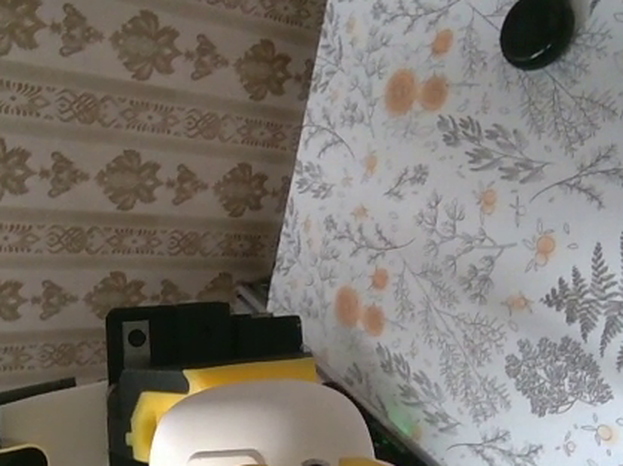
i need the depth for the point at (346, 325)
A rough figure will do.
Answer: Roughly 22 in from the viewpoint.
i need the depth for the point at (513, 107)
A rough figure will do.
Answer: Roughly 16 in from the viewpoint.
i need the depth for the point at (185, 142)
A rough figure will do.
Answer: Roughly 26 in from the viewpoint.
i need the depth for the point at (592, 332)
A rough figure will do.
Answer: Roughly 14 in from the viewpoint.
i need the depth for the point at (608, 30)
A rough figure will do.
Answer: Roughly 14 in from the viewpoint.
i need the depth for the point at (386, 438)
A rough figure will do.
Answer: Roughly 20 in from the viewpoint.
